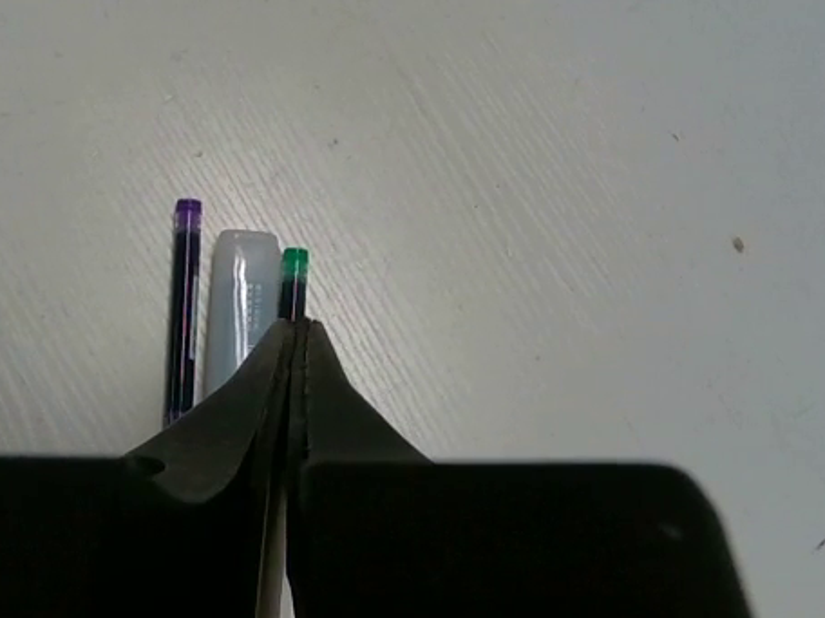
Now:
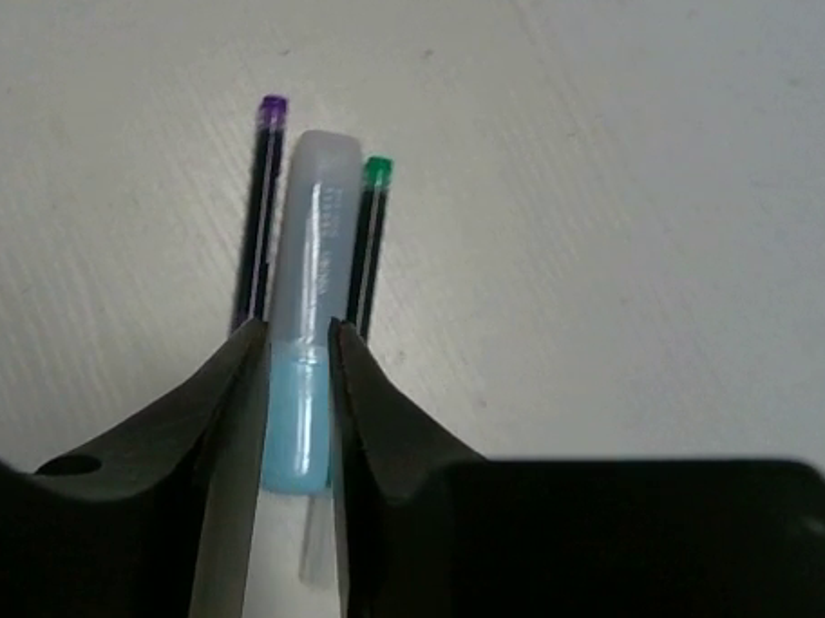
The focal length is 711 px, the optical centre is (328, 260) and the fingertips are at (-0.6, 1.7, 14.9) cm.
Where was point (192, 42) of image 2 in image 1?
[108, 152]
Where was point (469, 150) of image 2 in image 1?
[380, 230]
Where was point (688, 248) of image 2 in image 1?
[591, 300]
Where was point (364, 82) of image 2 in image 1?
[276, 175]
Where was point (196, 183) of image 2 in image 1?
[122, 288]
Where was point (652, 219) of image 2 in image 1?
[555, 277]
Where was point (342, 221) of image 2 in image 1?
[264, 314]
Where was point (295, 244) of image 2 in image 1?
[220, 340]
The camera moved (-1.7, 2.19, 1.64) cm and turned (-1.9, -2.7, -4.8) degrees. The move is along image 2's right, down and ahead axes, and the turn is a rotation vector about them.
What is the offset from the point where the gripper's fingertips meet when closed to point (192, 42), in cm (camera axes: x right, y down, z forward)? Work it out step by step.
Same point in image 1: (108, 152)
Lens distortion: small
Without the rotation = (108, 152) rotated by (1.9, 2.7, 4.8) degrees = (154, 113)
Shift in y = 113 - 42 = 71 px
Pixels from centre = 113 - 260 = -147 px
Depth = (focal length * move down - pixels from centre * move ahead) / shift = (711 * 2.19 - (-147) * 1.64) / 71 = (1557.09 - (-241.08)) / 71 = 1798.17 / 71 = 25.3 cm
Right of the camera = (x - centre x) * depth / focal length = (192 - 328) * 25.3 / 711 = -4.8 cm
Down from the camera = (y - centre y) * depth / focal length = (42 - 260) * 25.3 / 711 = -7.8 cm
Offset = (right, down, depth) - fingertips = (-4.8, -7.8, 25.3) - (-0.6, 1.7, 14.9) = (-4.2, -9.5, 10.4) cm
Between the fingers? no
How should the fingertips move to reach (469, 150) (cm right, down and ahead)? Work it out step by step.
Same point in image 1: (380, 230)
Lens distortion: small
Without the rotation = (380, 230) rotated by (1.9, 2.7, 4.8) degrees = (417, 212)
Shift in y = 212 - 150 = 62 px
Pixels from centre = 212 - 260 = -48 px
Depth = (focal length * move down - pixels from centre * move ahead) / shift = (711 * 2.19 - (-48) * 1.64) / 62 = (1557.09 - (-78.72)) / 62 = 1635.81 / 62 = 26.4 cm
Right of the camera = (x - centre x) * depth / focal length = (469 - 328) * 26.4 / 711 = 5.2 cm
Down from the camera = (y - centre y) * depth / focal length = (150 - 260) * 26.4 / 711 = -4.1 cm
Offset = (right, down, depth) - fingertips = (5.2, -4.1, 26.4) - (-0.6, 1.7, 14.9) = (5.8, -5.8, 11.5) cm
Between the fingers? no
